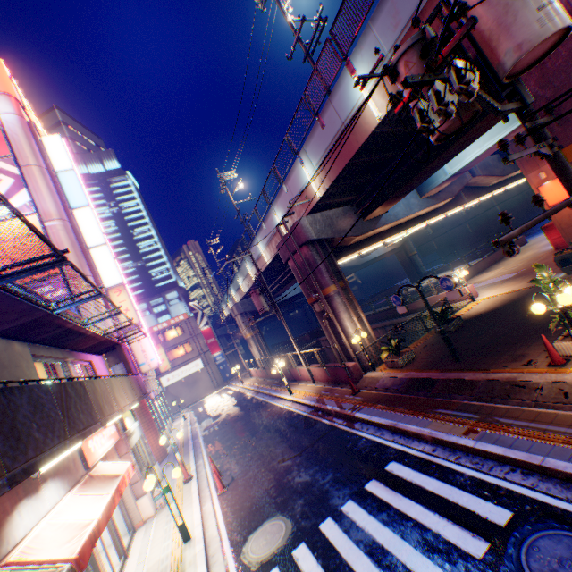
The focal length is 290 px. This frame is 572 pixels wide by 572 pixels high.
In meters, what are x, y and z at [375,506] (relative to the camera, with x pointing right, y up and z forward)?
(2.06, -5.05, 6.55)

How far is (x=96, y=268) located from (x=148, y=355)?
8291 mm

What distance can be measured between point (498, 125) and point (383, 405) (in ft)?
49.5

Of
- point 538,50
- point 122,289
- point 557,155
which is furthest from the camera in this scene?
point 122,289

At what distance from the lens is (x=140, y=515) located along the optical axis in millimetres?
10898

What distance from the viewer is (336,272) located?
1653 cm

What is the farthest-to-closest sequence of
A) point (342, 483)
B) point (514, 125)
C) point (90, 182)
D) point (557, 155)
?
1. point (90, 182)
2. point (514, 125)
3. point (342, 483)
4. point (557, 155)

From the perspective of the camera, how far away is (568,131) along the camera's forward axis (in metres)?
5.89

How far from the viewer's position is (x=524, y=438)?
239 inches

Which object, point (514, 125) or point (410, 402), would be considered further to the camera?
point (514, 125)

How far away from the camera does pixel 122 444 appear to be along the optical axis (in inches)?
451

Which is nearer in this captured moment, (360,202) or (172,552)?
(172,552)

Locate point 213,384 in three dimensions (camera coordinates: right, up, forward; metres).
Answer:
(-11.17, -15.15, 43.88)

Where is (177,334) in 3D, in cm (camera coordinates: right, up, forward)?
(-1697, -761, 4469)

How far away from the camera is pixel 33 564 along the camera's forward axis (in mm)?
4168

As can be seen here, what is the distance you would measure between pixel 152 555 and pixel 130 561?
92 cm

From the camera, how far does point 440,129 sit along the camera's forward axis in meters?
4.79

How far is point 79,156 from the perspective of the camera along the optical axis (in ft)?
243

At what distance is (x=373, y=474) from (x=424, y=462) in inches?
54.3

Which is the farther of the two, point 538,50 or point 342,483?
point 342,483

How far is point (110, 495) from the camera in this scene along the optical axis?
650cm

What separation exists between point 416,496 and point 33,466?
23.1 ft

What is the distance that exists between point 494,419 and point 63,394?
968 cm
